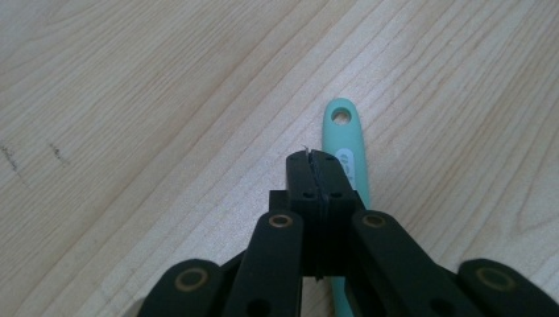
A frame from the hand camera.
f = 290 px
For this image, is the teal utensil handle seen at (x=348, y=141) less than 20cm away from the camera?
Yes.

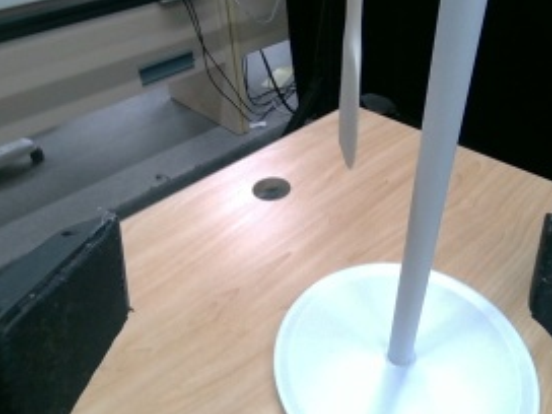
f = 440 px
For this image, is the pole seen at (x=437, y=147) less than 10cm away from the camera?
No.

